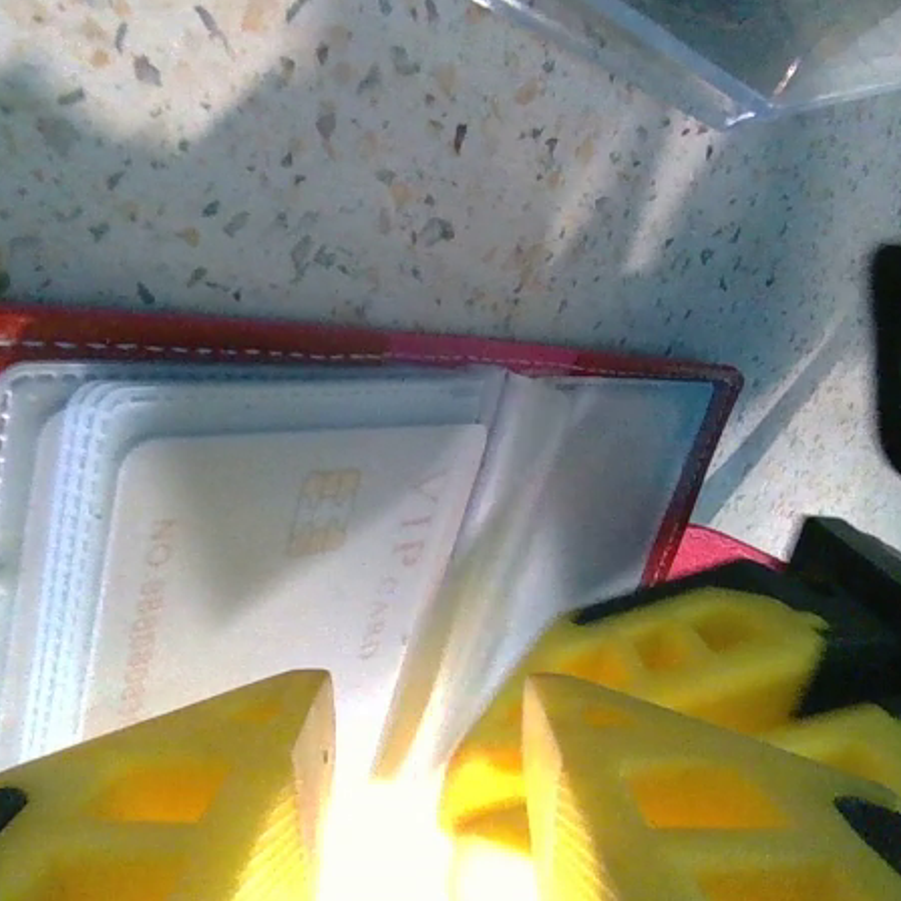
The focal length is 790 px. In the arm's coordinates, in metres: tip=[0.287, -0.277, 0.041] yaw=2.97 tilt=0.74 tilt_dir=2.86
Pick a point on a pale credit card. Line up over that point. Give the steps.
Pale credit card: at (266, 556)
Going straight down, the gripper lands at: (330, 623)
Offset right in the image ≈ -0.008 m
Offset up in the image ≈ 0.017 m
Image right, in the arm's axes = (cos(yaw), sin(yaw)) = (cos(2.97), sin(2.97)) = (-0.985, 0.171)
Image up, in the arm's axes = (-sin(yaw), cos(yaw)) = (-0.171, -0.985)
Move = offset right × image right + offset up × image up = -0.008 × (-0.985, 0.171) + 0.017 × (-0.171, -0.985) = (0.005, -0.018) m
Goal = tip + move = (0.287, -0.277) + (0.005, -0.018) = (0.292, -0.295) m
Distance to move = √(0.005² + (-0.018)²) = 0.019 m
Already lined up (within 0.02 m)? 0.019 < 0.02, so yes
